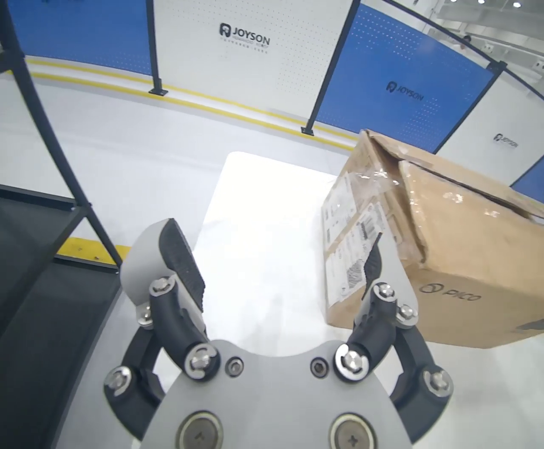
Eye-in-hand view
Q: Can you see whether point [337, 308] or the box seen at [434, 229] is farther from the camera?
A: Point [337, 308]
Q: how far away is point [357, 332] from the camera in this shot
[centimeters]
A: Around 7.0 cm
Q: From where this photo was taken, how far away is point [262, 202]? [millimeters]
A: Around 384 mm
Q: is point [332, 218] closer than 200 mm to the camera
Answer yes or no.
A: No
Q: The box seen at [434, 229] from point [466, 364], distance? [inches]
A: Around 10.7 in
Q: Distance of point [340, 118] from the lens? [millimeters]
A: Around 2026 mm
